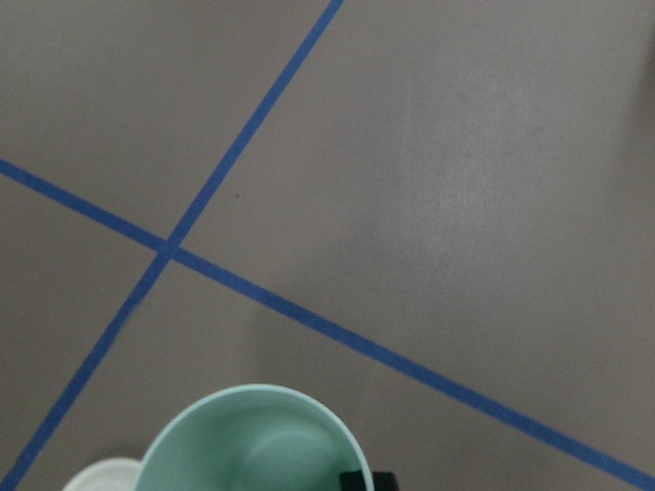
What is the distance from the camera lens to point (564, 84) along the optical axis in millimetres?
380

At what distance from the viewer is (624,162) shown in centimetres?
35.7

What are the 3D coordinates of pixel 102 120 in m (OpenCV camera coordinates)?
(-0.170, -0.094, 0.357)

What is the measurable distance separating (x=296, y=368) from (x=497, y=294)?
0.144m

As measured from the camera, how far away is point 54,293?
1.020 feet

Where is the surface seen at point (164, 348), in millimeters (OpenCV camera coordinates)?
(-104, 67, 301)

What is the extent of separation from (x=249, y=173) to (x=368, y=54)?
14.3 centimetres

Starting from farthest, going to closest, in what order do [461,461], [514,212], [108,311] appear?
[514,212] → [108,311] → [461,461]

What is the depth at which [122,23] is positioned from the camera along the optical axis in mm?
389

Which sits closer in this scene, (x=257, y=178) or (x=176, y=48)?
(x=257, y=178)

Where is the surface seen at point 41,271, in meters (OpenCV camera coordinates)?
(-0.192, 0.019, 0.316)

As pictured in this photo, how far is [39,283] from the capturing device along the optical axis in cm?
31.3

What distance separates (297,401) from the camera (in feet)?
0.619

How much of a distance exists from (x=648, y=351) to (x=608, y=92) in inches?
8.09

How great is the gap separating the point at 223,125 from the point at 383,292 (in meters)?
0.174

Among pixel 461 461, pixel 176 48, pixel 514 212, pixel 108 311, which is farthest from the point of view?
pixel 176 48

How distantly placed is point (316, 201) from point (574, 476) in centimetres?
23.8

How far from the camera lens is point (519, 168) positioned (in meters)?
0.353

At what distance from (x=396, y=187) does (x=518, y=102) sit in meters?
0.126

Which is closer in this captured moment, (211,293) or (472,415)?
(472,415)

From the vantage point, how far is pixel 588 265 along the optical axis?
0.328 metres

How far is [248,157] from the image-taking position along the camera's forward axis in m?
0.350

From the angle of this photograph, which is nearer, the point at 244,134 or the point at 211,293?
the point at 211,293
